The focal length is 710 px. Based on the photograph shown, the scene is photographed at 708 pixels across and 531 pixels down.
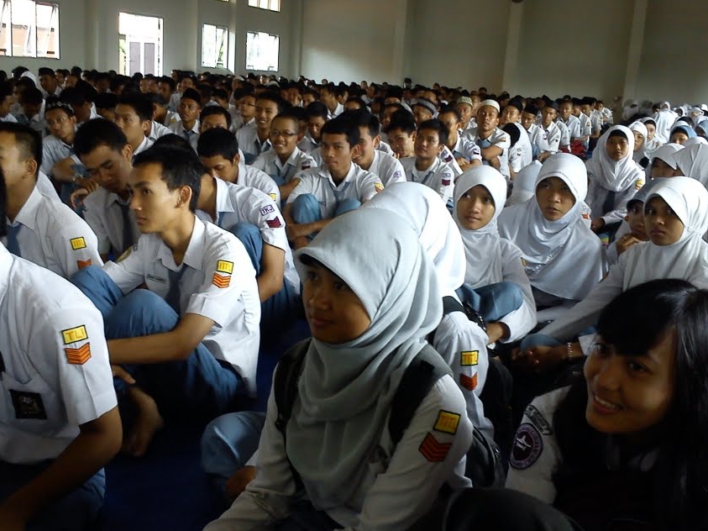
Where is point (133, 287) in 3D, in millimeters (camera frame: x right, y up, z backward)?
(-860, -87, -2757)

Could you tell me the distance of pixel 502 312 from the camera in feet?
8.81

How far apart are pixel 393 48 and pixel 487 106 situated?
10.9m

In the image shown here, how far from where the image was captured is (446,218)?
2410 mm

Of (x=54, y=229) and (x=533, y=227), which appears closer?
(x=54, y=229)

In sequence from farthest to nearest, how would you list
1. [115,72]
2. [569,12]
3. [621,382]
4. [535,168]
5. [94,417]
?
1. [569,12]
2. [115,72]
3. [535,168]
4. [94,417]
5. [621,382]

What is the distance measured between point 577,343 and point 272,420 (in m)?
1.52

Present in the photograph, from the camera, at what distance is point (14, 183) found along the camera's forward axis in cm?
268

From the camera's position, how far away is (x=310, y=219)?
4.27m

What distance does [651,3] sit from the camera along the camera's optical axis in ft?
50.8

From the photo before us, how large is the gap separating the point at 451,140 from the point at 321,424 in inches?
206

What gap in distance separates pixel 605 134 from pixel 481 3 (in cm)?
1237

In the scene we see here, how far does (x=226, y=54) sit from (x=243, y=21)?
877 millimetres

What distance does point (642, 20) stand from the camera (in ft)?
49.5

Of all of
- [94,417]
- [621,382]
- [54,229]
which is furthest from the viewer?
[54,229]

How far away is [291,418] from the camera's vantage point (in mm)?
1525

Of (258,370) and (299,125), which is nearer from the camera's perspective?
(258,370)

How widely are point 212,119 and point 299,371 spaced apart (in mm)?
4232

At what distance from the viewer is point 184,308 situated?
260cm

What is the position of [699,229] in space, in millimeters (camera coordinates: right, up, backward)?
(1478, 152, -3048)

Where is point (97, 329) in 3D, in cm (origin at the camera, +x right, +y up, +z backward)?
(-58, -14, -159)

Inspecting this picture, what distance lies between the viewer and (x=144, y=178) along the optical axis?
2429 millimetres

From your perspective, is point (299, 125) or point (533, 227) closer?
point (533, 227)
